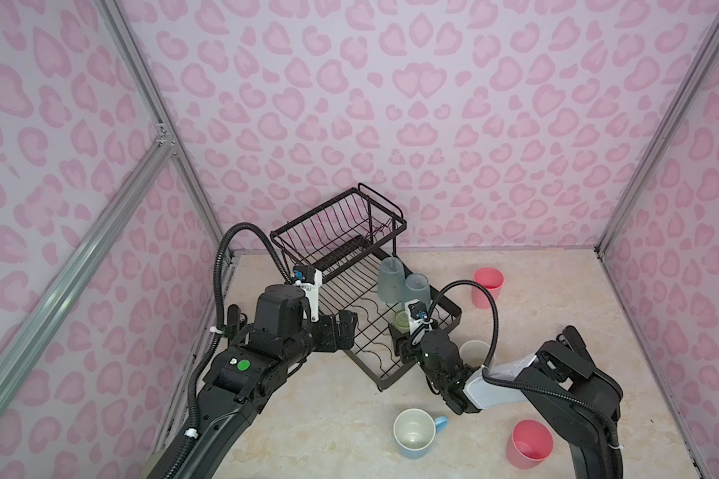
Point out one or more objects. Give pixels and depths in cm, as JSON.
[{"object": "blue mug white inside", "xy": [415, 429], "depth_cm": 87.6}]
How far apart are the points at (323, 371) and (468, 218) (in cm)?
60.8
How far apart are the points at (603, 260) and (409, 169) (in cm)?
70.2
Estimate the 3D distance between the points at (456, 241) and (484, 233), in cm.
8.9
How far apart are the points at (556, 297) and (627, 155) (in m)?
0.409
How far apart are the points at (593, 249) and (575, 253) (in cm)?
8.0
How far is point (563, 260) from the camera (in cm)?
120.8
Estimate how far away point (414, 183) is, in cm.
108.7
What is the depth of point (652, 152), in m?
0.987
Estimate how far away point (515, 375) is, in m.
0.592
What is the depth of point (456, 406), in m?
0.740
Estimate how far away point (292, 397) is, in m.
0.934
